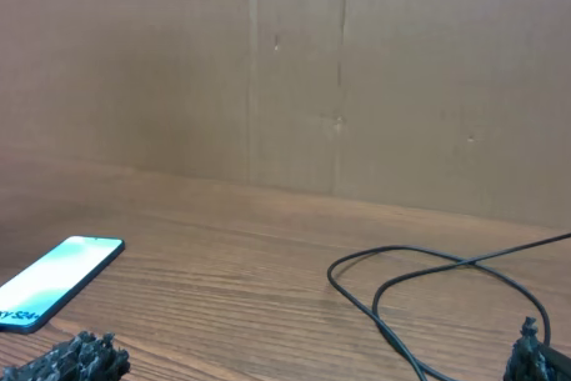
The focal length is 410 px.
range to the phone from gripper tips: 40.9 cm
